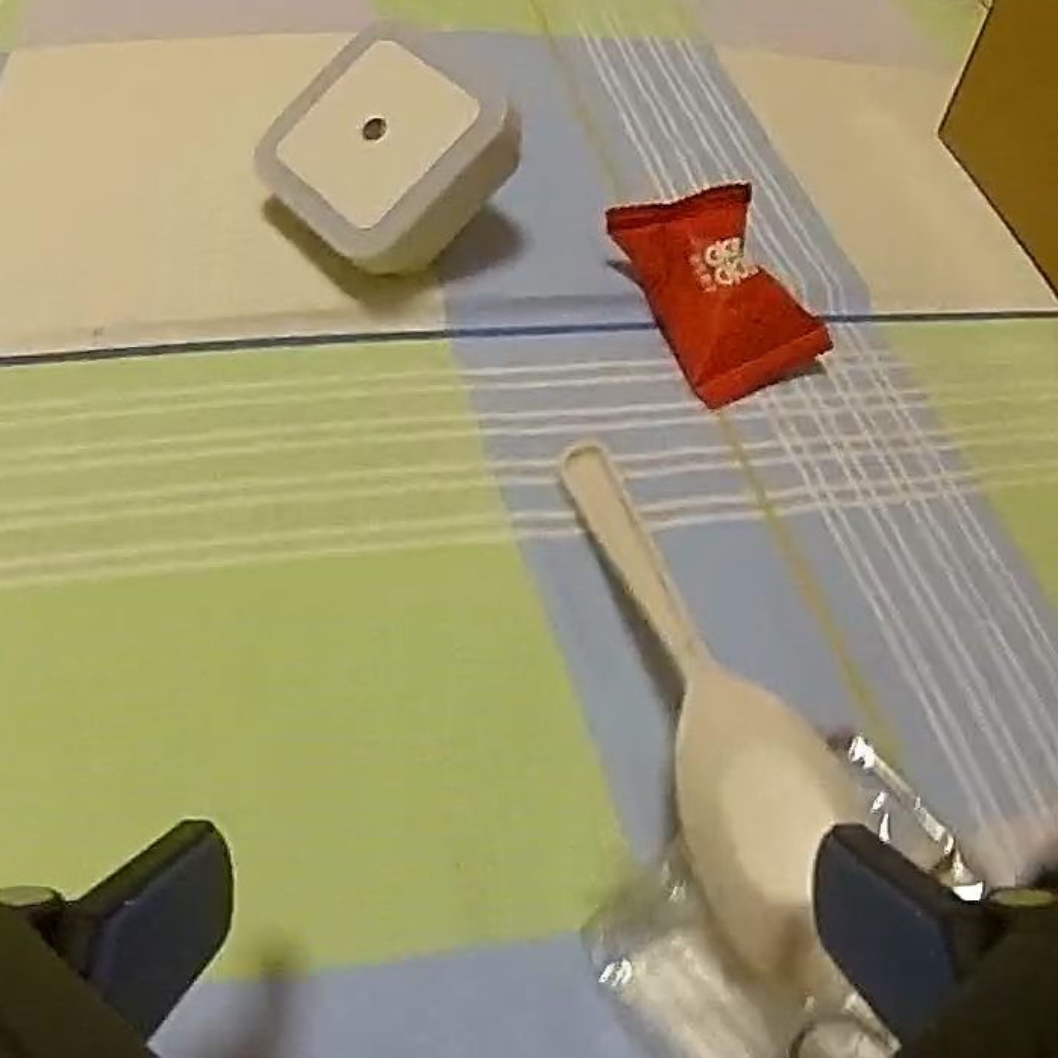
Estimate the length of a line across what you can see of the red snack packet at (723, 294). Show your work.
Actual size ≈ 6.3 cm
Edges: (674, 200), (772, 385)
Size in the image = √((772 − 674)² + (385 − 200)²) = 209 px
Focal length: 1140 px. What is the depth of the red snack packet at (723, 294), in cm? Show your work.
Distance from the camera = focal length × actual size / size in the image = 1140 × 6.3 / 209 = 34.4 cm
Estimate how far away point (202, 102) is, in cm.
36.1
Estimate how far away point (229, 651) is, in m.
0.24
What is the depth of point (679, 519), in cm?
28.7
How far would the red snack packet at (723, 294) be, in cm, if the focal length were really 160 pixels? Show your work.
Distance from the camera = focal length × actual size / size in the image = 160 × 6.3 / 209 = 4.8 cm
